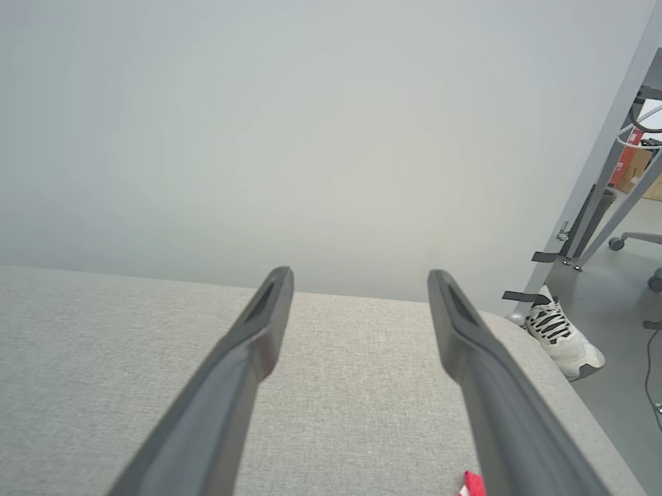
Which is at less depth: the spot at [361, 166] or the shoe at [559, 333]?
spot at [361, 166]
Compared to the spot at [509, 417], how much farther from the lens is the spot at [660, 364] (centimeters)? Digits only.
80.6
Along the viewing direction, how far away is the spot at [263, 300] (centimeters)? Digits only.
9.4
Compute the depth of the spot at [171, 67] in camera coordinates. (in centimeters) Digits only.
45.6
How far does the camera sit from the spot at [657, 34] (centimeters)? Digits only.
37.1
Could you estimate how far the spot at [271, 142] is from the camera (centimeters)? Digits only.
48.9
